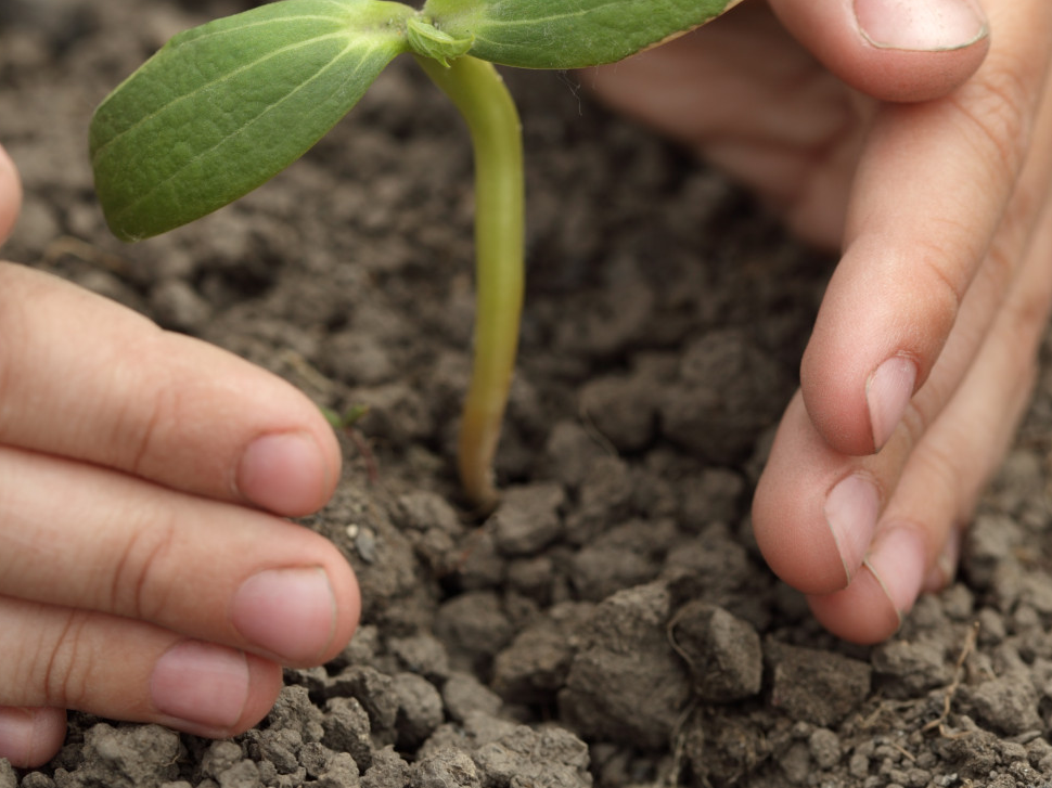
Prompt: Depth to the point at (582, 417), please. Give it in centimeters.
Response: Roughly 21.2 cm

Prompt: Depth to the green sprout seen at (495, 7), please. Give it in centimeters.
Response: Roughly 16.6 cm

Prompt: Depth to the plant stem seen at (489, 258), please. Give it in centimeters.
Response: Roughly 18.5 cm

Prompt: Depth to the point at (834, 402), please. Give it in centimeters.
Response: Roughly 16.7 cm

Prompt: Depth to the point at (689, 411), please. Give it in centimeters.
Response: Roughly 20.7 cm

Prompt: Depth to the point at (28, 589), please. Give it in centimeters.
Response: Roughly 16.1 cm

